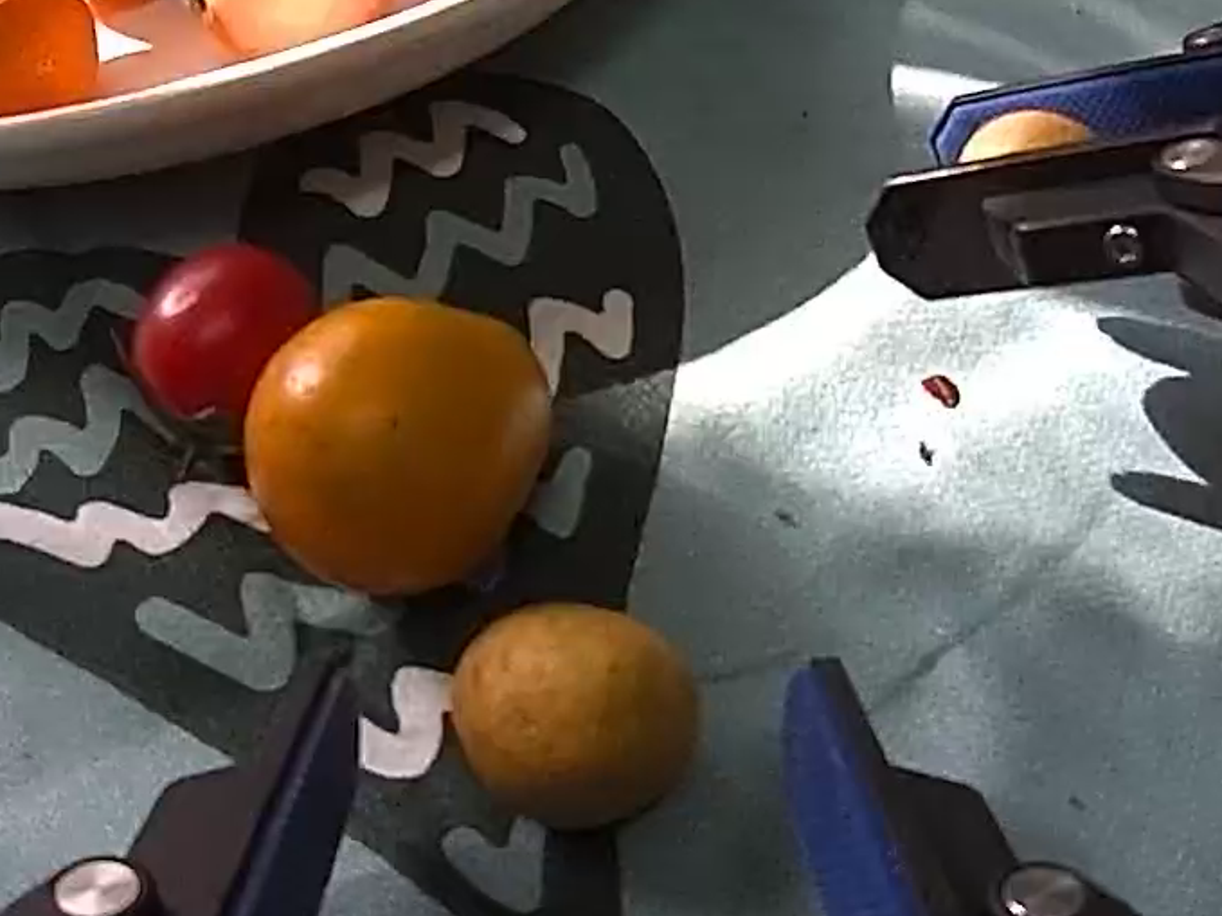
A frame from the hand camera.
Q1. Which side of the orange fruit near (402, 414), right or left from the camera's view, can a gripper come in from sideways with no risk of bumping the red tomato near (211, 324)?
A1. right

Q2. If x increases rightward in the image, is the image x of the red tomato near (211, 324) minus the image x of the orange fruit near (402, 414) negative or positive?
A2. negative

